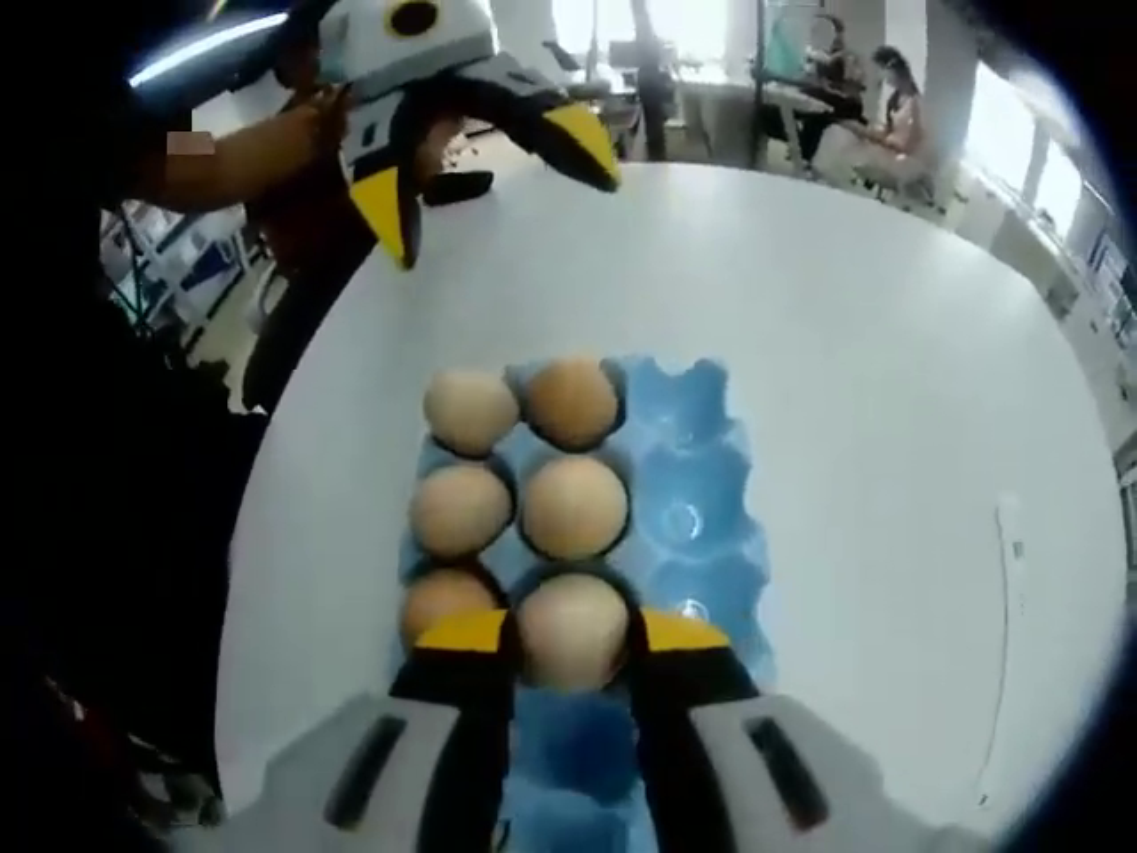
(1) Quick check: is the tan egg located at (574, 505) too wide for fingers that open to 60 millimetres?
(A) No (B) Yes
Solution: (A) No
(2) The spot occupied by the blue egg tray located at (688, 555) is where the tan egg located at (574, 505) needs to end up; what move in the camera's left/right, up/down and forward/back directions gets it there?
(A) 43 millimetres left / 21 millimetres up / 7 millimetres forward (B) 43 millimetres right / 21 millimetres down / 7 millimetres forward (C) 43 millimetres left / 21 millimetres down / 7 millimetres forward (D) 43 millimetres right / 21 millimetres up / 7 millimetres forward
Solution: (B) 43 millimetres right / 21 millimetres down / 7 millimetres forward
